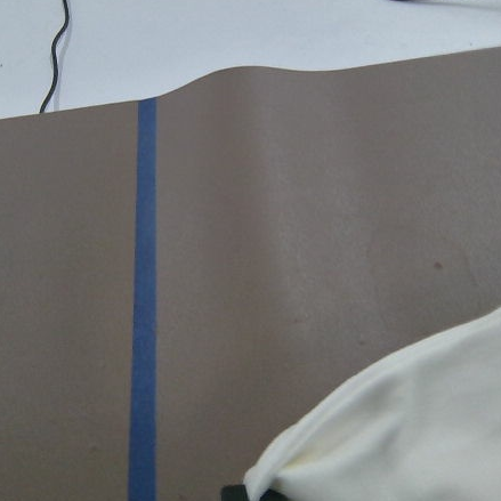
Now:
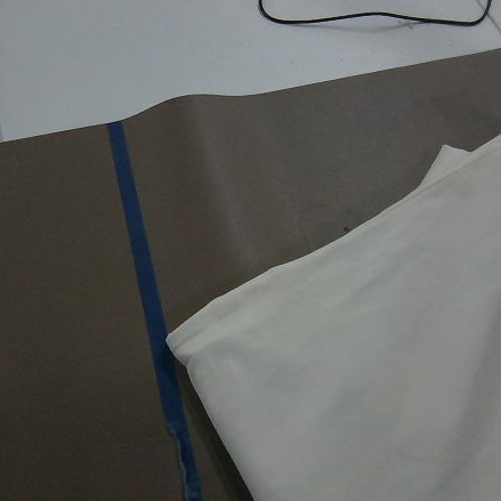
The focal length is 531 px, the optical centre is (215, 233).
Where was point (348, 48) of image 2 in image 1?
[481, 30]
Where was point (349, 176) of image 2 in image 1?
[453, 187]
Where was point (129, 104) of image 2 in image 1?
hidden
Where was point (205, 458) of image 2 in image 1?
out of view
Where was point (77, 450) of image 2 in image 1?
out of view
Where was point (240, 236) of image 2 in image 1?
[279, 258]
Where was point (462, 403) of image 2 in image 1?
out of view
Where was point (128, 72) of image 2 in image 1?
[204, 54]
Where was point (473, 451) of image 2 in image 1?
out of view
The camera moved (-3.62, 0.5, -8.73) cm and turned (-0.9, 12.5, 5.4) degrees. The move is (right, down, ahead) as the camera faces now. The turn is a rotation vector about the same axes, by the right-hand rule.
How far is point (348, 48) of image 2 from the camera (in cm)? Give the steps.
Match in image 1: (481, 30)
Lens distortion: small
Without the rotation = (481, 30) rotated by (0.9, -12.5, -5.4) degrees = (331, 19)
Disparity in y = 19 - 48 = -29 px
Pixels from centre = 19 - 233 = -214 px
Depth = (focal length * move down - pixels from centre * move ahead) / disparity = (531 * 0.5 - (-214) * (-8.73)) / (-29) = (265.5 - 1868.22) / (-29) = -1602.72 / (-29) = 55.3 cm
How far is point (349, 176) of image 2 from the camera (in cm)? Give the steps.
Match in image 1: (453, 187)
Lens distortion: small
Without the rotation = (453, 187) rotated by (0.9, -12.5, -5.4) degrees = (320, 166)
Disparity in x = 320 - 349 = -29 px
Pixels from centre = 320 - 215 = 105 px
Depth = (focal length * move right - pixels from centre * move ahead) / disparity = (531 * (-3.62) - 105 * (-8.73)) / (-29) = (-1922.22 - (-916.65)) / (-29) = -1005.57 / (-29) = 34.7 cm
